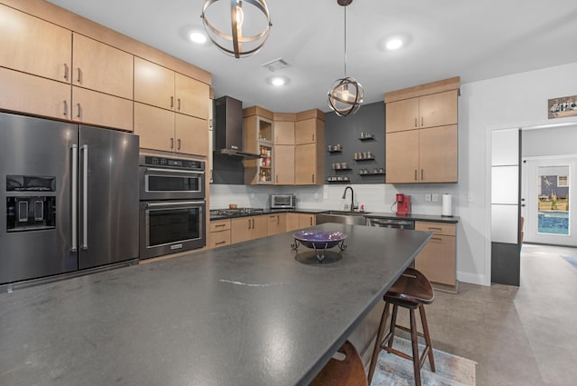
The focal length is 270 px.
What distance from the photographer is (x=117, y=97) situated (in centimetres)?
241

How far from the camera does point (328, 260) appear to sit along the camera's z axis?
1356 mm

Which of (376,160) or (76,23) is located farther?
(376,160)

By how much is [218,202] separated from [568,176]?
741 centimetres

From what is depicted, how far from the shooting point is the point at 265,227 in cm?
416

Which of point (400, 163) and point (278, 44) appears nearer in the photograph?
point (278, 44)

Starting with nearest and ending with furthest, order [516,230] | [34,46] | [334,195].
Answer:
[34,46] < [516,230] < [334,195]

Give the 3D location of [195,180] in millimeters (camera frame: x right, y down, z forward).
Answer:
(-1055, -143, 3037)

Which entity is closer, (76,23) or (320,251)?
(320,251)

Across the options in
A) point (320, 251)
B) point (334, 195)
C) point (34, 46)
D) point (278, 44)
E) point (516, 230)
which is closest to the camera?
point (320, 251)

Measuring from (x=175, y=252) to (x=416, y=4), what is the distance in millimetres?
3118

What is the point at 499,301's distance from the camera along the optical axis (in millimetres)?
3005

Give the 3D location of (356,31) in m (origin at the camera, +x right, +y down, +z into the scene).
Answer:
(0.62, -1.45, 2.41)

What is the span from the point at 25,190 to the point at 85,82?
980mm

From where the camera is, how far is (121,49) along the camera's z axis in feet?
8.01

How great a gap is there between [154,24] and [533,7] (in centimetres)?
310

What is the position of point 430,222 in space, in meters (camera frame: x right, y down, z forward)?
(1.77, 0.38, 3.35)

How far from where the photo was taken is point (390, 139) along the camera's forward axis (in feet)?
12.8

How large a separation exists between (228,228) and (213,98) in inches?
75.9

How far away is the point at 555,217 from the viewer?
6030 mm

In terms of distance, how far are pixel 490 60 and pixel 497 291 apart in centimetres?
272

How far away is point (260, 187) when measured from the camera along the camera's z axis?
5047 mm

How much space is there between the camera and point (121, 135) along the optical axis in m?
2.33
